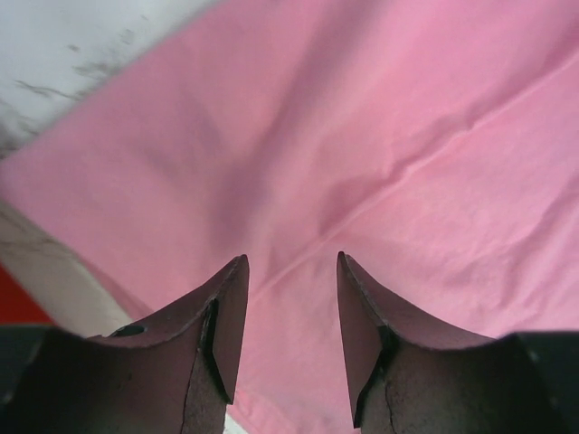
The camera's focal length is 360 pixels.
the pink cloth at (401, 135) offset from fingertips along pointing direction = 8.2 centimeters
the pink cloth left or right of hand = right
